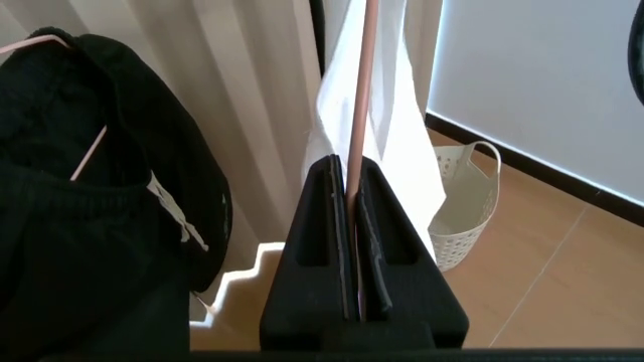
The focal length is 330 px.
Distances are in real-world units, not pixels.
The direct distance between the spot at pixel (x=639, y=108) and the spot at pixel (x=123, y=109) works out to 130.8 cm.
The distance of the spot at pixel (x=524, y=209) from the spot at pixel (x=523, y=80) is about 49.9 cm.
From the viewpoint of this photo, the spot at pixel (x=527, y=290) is 109.4 cm away.
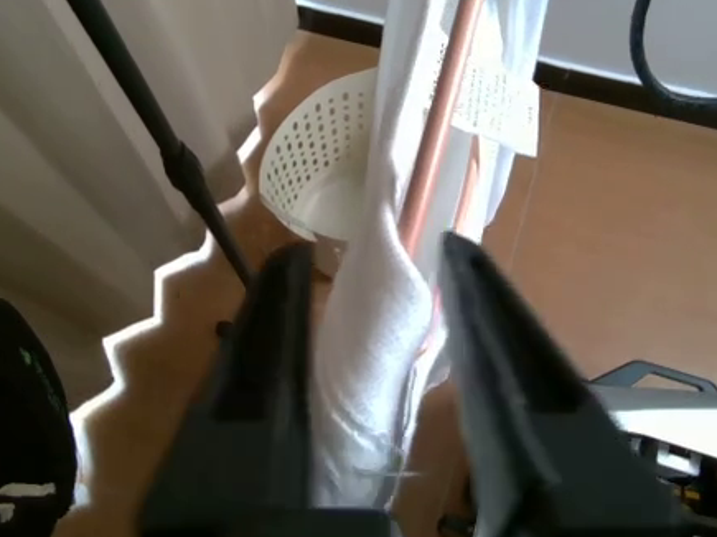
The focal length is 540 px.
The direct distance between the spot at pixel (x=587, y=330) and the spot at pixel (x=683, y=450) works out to 33.5 cm.
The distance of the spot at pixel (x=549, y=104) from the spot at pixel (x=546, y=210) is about 30.5 cm.
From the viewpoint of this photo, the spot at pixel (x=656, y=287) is 125.1 cm away.
